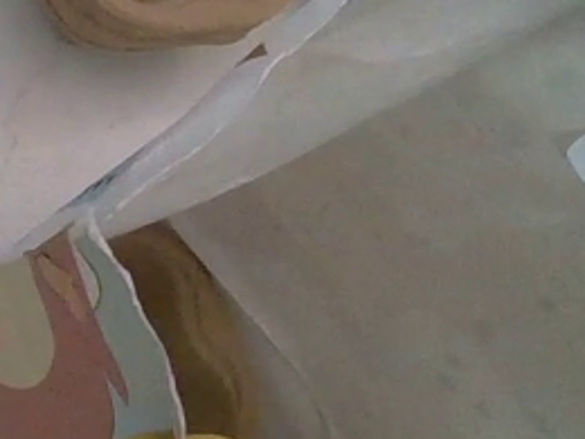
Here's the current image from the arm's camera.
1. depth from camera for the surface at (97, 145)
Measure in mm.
It's roughly 368 mm from the lens.
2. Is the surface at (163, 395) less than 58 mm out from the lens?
No.
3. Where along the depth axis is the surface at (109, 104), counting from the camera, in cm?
The depth is 37.5 cm.
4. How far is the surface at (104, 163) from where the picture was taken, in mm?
About 368 mm.
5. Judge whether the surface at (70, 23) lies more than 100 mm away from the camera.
Yes.
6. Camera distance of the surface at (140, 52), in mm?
Roughly 388 mm.
